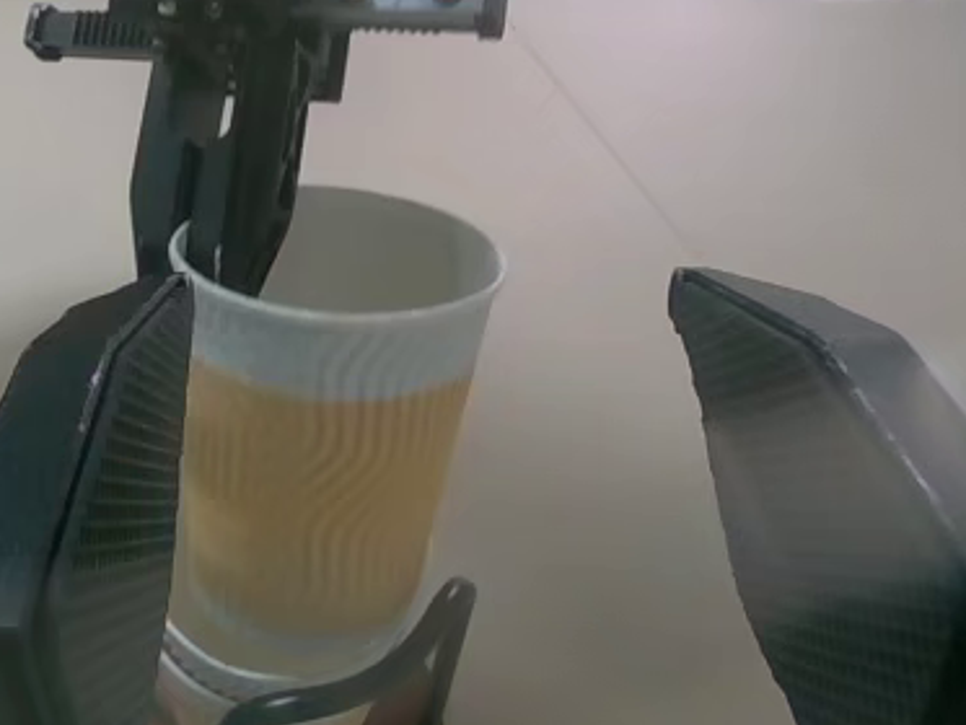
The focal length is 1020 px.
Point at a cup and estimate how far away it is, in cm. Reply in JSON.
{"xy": [330, 384], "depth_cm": 19.3}
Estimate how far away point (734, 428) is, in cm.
8.8
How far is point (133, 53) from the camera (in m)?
0.231
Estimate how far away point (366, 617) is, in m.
0.231
